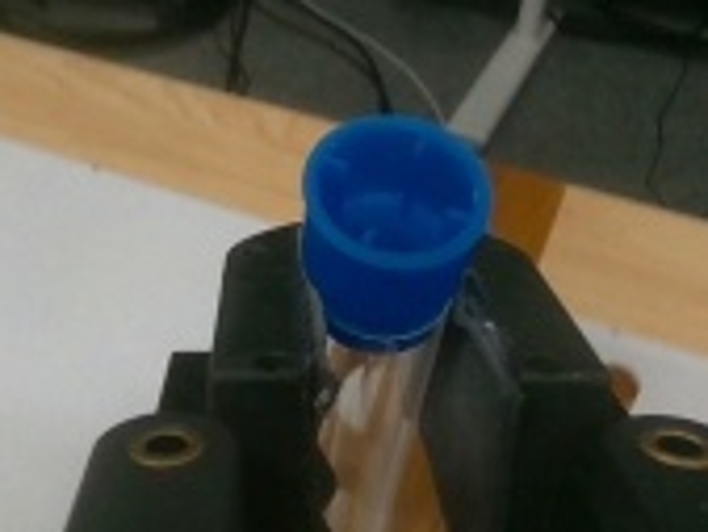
<question>hey which is further back, the surface at x=98, y=341 or the surface at x=605, y=203</question>
<answer>the surface at x=605, y=203</answer>
<question>Could you estimate how far the surface at x=525, y=106 is from the camera?</question>
<answer>about 60.8 in</answer>
<question>Judging by depth only, is the surface at x=31, y=31 nearer to the viewer than the surface at x=412, y=148? True or false?</question>
<answer>false</answer>
<question>Estimate how far from the lens the surface at x=337, y=366 is.</question>
<answer>about 3.3 in</answer>
